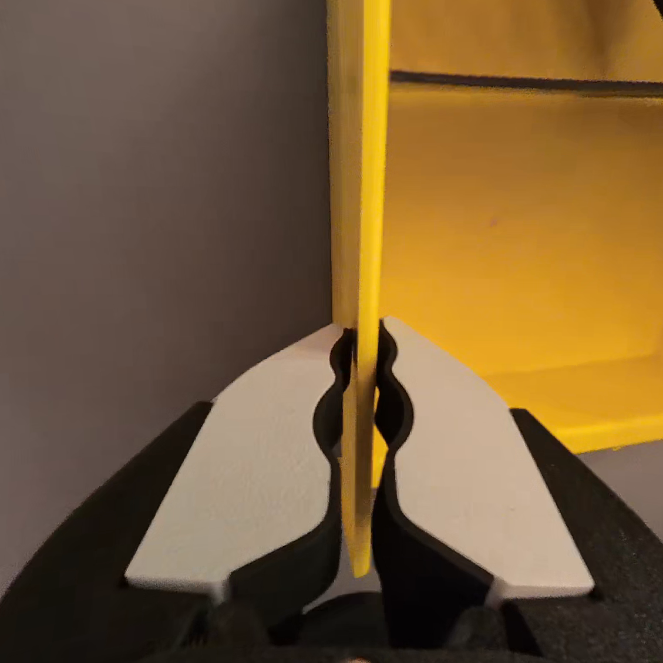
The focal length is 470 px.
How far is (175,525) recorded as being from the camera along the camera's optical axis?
0.071m

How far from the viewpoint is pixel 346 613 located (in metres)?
0.289

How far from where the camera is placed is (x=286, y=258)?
0.664 ft

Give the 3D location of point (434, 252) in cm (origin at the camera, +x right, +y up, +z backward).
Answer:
(4.7, 3.5, -21.2)

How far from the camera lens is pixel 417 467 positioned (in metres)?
0.079

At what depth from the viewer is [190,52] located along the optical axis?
16.9 cm

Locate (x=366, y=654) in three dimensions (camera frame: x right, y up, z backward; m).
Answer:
(0.004, -0.036, -0.050)

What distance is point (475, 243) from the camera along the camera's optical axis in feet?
0.703

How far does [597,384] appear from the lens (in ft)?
0.774

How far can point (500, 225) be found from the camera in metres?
0.213

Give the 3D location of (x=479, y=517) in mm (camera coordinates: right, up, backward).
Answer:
(23, -29, -70)

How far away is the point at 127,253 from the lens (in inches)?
7.49
